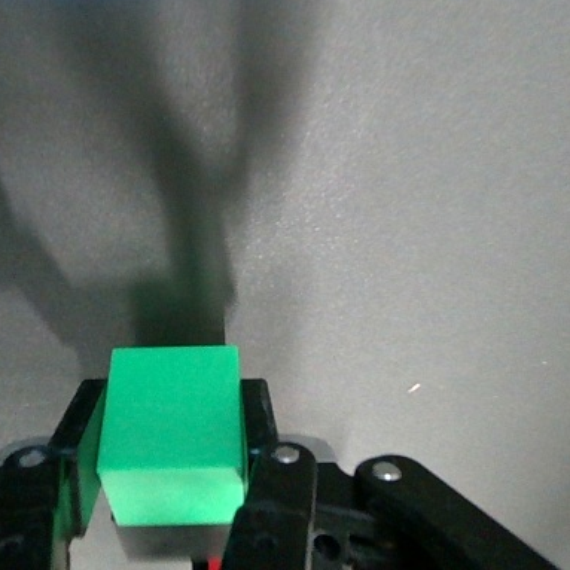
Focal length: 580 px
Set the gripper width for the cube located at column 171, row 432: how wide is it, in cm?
3.4 centimetres
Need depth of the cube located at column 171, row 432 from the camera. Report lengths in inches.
5.3 inches
